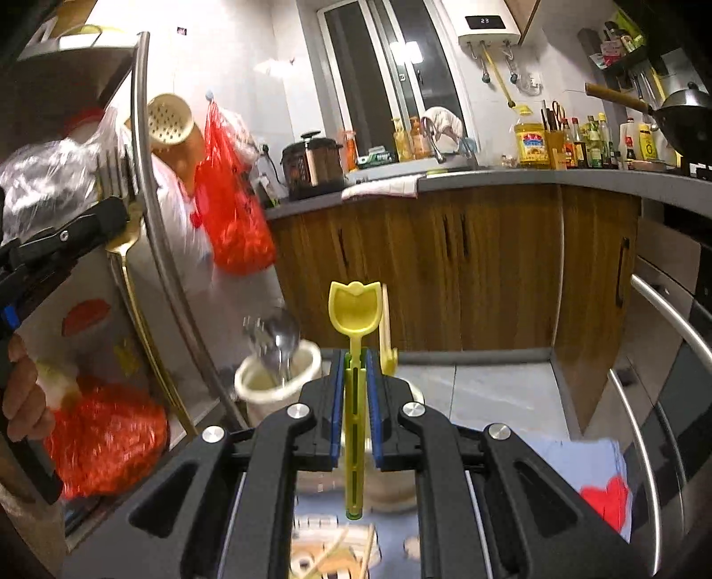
measured depth of pixel <381, 388> ... 9.4 cm
farthest of pixel <475, 436> and pixel <359, 113> ... pixel <359, 113>
pixel <314, 126> camera depth ... 132.0 cm
est. distance pixel <562, 256> to pixel <314, 126> ... 137.2 cm
nearer of pixel <402, 298> and pixel <232, 201> ... pixel <232, 201>
pixel <562, 256> depth value ... 76.8 cm
pixel <381, 388> distance from pixel <359, 113> ... 179.3 cm
